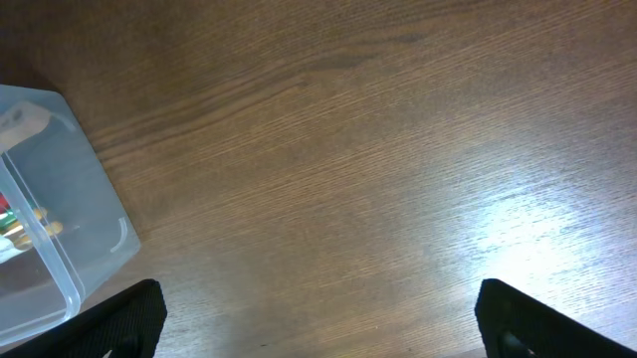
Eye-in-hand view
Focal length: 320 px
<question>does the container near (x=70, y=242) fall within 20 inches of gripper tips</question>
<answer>Yep</answer>
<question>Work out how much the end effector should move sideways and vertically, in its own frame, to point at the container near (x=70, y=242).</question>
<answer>Left 7.1 inches, down 2.7 inches</answer>
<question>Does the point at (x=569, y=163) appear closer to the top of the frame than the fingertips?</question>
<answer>Yep</answer>
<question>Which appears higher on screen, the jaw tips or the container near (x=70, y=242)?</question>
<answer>The container near (x=70, y=242)</answer>
